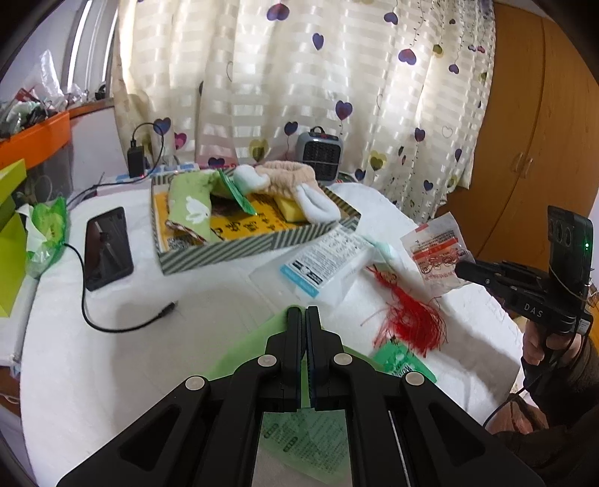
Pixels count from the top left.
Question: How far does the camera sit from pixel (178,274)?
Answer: 9.9 in

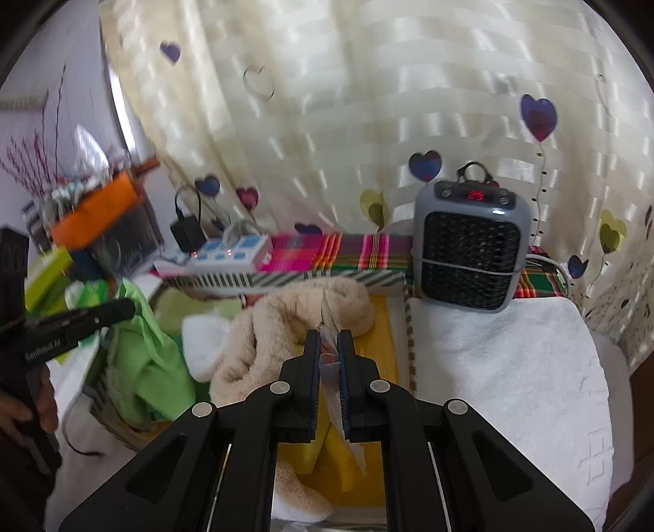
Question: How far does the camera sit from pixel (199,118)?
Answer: 12.4 in

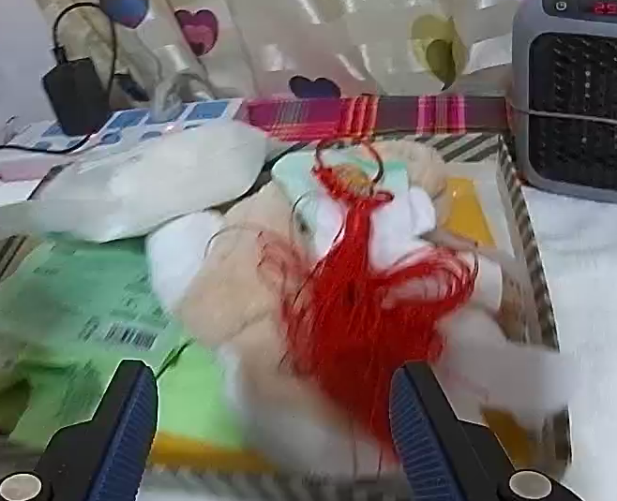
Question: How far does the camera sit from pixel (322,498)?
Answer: 8.3 in

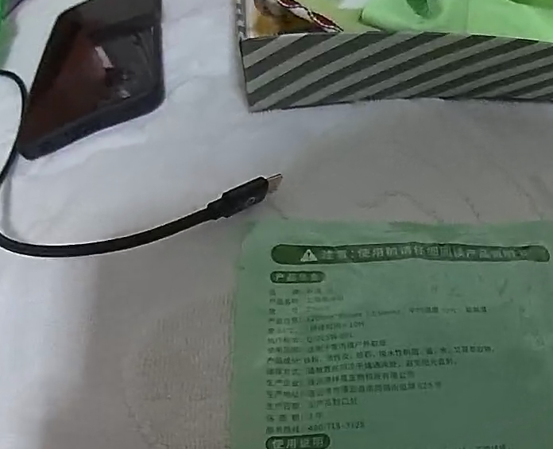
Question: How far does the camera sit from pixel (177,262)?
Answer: 6.3 in

